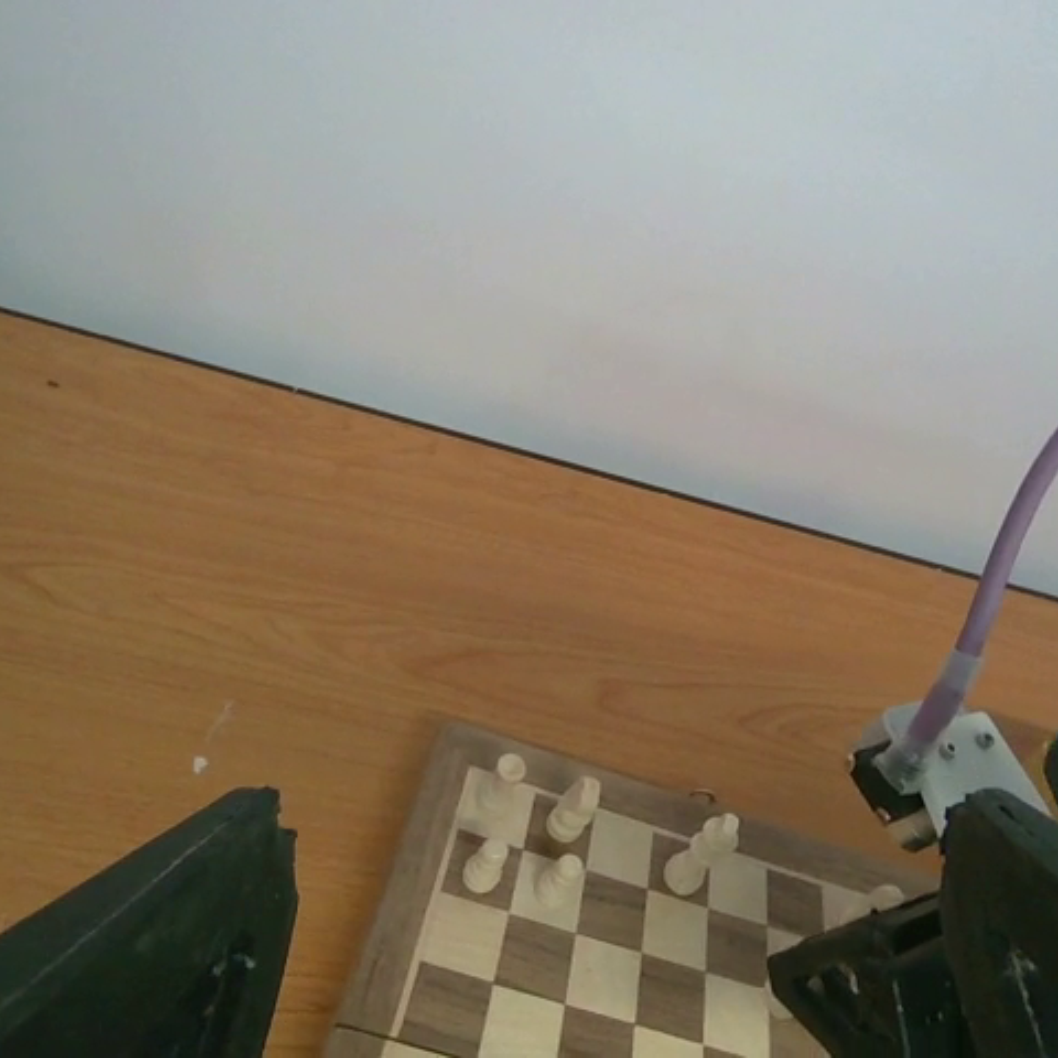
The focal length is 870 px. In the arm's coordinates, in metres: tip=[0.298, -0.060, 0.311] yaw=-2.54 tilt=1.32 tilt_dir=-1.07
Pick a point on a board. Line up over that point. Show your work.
Board: pixel (642, 970)
Where the gripper would land: below the image
Error right in the image: about 0.117 m
Error up in the image: about 0.108 m
Image right, in the arm's axes = (cos(yaw), sin(yaw)) = (cos(-2.54), sin(-2.54)) = (-0.824, -0.566)
Image up, in the arm's axes = (-sin(yaw), cos(yaw)) = (0.566, -0.824)
Move = error right * image right + error up * image up = 0.117 * (-0.824, -0.566) + 0.108 * (0.566, -0.824) = (-0.035, -0.155) m
Goal = tip + move = (0.298, -0.060) + (-0.035, -0.155) = (0.263, -0.215) m
Distance to move = sqrt((-0.035)^2 + (-0.155)^2) = 0.159 m
Lined up before the move (within 0.02 m)? 0.159 >= 0.02, so no
